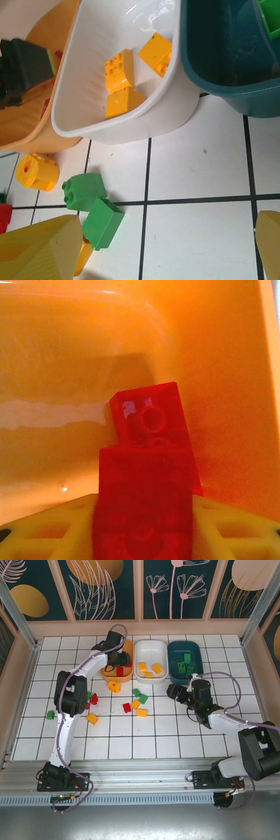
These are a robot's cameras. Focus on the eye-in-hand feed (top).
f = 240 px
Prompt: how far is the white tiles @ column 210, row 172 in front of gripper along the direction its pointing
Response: 3.8 inches ahead.

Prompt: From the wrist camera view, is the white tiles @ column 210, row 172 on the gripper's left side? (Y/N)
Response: N.

